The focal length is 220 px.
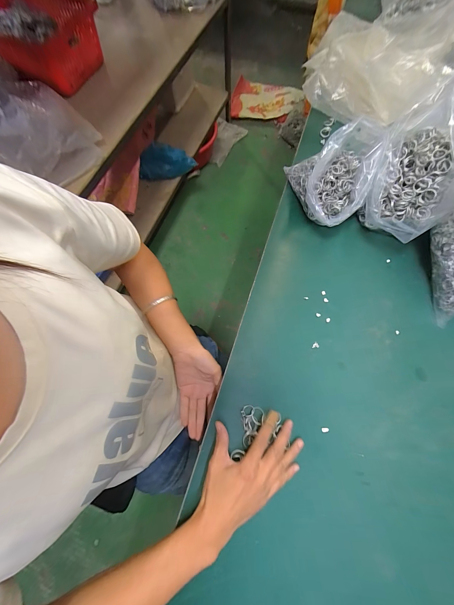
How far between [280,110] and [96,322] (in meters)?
1.80

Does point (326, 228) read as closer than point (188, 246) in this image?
Yes

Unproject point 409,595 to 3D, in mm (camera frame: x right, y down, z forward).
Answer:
(232, 372, 285)

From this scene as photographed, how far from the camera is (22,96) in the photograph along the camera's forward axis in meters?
0.70

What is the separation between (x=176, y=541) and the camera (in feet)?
0.86

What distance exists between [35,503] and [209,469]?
0.623 ft

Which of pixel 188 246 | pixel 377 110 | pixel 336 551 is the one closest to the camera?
pixel 336 551

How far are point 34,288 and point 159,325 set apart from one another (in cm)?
21.9

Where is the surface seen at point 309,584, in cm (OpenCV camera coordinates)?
(10.4, 35.8, 28.4)

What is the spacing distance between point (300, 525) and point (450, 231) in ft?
1.65

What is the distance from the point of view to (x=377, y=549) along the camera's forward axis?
298 millimetres

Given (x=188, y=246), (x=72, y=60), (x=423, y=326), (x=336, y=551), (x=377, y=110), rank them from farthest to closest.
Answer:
(x=188, y=246), (x=72, y=60), (x=377, y=110), (x=423, y=326), (x=336, y=551)

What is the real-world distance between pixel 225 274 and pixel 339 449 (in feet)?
3.20

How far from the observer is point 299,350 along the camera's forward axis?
0.39 m

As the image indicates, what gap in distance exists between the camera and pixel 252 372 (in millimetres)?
376

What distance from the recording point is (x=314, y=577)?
28.5 centimetres

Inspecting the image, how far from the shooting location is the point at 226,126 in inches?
56.53

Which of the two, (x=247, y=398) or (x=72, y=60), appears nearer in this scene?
(x=247, y=398)

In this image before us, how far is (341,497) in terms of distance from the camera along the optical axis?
1.034ft

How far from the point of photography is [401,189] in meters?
0.40

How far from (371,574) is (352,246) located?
49.1cm

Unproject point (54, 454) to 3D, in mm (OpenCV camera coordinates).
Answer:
(-140, 123, 182)

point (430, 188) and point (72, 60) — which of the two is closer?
point (430, 188)
